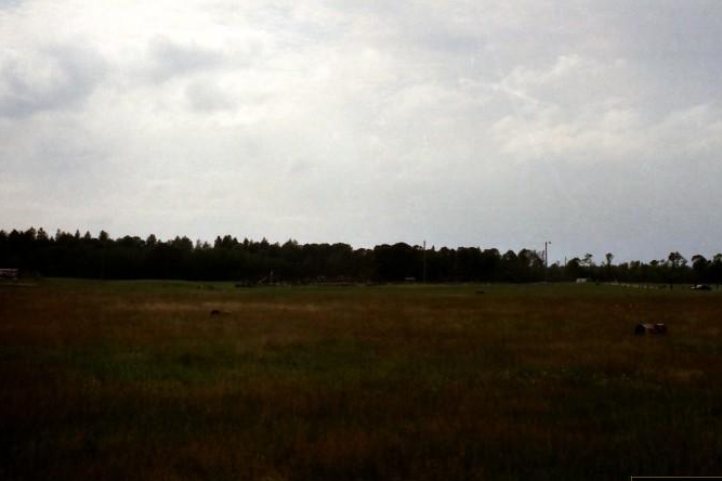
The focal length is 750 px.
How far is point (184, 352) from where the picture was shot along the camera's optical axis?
70.3 ft

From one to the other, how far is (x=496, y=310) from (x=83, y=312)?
921 inches

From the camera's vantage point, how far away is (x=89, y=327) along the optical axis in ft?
95.8

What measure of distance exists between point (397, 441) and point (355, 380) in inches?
222

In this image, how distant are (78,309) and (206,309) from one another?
683 cm

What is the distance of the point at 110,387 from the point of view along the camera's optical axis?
1560 centimetres

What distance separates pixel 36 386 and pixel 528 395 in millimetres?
10033

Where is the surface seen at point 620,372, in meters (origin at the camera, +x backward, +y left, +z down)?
(-18.53, -6.41, 3.24)

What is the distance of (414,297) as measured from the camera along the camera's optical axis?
69181 millimetres

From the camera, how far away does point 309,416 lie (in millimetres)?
12847

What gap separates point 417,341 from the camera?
82.9 ft

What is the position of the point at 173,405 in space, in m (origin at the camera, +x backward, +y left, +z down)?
(-13.77, 3.40, 3.00)

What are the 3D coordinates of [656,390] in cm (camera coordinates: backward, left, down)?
(-1561, -614, 311)

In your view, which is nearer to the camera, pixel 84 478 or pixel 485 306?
pixel 84 478

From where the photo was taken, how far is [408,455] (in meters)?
10.3

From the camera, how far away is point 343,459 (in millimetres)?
10092

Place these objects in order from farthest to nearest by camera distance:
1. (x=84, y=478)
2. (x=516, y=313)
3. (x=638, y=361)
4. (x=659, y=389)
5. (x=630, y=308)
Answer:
(x=630, y=308), (x=516, y=313), (x=638, y=361), (x=659, y=389), (x=84, y=478)

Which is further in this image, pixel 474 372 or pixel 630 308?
pixel 630 308

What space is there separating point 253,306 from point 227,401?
3490 cm

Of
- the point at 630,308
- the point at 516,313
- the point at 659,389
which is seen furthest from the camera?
the point at 630,308

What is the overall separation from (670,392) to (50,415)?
468 inches

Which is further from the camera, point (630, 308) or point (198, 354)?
point (630, 308)

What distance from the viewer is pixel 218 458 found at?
1009 centimetres
